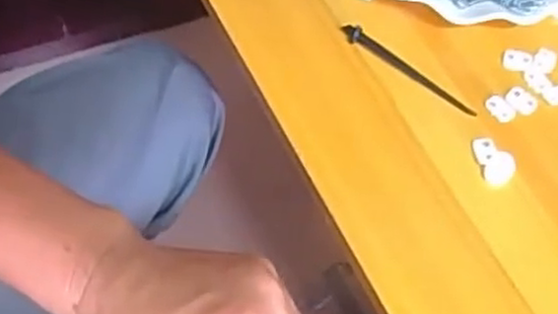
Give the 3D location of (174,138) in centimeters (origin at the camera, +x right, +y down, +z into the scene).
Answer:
(-8.1, -1.4, 55.9)

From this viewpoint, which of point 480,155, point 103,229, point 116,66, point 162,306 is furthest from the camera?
point 116,66

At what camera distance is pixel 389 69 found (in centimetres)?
49.6

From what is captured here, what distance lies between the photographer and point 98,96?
1.784ft

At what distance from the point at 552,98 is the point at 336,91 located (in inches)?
5.53

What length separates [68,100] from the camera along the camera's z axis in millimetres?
542

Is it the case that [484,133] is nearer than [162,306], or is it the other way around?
[162,306]

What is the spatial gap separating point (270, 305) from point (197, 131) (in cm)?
29.2

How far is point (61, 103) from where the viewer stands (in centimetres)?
54.1

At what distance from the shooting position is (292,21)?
0.51m

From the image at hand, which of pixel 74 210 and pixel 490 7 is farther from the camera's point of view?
pixel 490 7

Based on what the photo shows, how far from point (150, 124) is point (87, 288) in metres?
0.23

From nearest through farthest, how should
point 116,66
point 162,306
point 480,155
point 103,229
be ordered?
point 162,306, point 103,229, point 480,155, point 116,66

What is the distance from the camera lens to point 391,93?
1.606 ft

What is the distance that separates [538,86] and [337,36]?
136mm

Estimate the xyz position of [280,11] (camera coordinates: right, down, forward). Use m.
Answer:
(0.001, -0.101, 0.515)

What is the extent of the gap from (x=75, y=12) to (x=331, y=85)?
618 millimetres

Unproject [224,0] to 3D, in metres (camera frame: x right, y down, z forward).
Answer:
(-0.039, -0.110, 0.517)

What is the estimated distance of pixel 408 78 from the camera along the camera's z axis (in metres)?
0.49

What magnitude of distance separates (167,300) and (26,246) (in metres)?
0.07

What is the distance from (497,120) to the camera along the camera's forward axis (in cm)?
48.1

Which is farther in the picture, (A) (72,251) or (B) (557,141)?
(B) (557,141)

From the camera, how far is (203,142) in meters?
0.59
